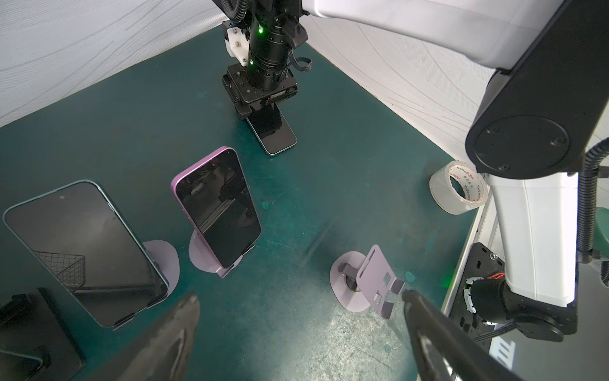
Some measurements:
**Question:** If the tape roll at (455, 203) were pushed toward the left edge of the photo, would it get horizontally farther from the purple phone at (210, 188)?
**Answer:** no

**Question:** Which side of centre, left or right, is the only one the purple phone at (210, 188) is absent from?
**Answer:** right

**Question:** If the camera may only move in a straight line, which of the purple phone at (210, 188) or the tape roll at (455, 203) is the longer trip to bump?
**Answer:** the tape roll

**Question:** In the OpenGL convention, where the camera looks down the negative z axis, which object has the more negative z value, the tape roll at (455, 203) or the purple phone at (210, 188)?
**Answer:** the tape roll

**Question:** With the picture turned half a revolution, where would the tape roll at (455, 203) lie relative to the gripper, left or right?
**Answer:** left

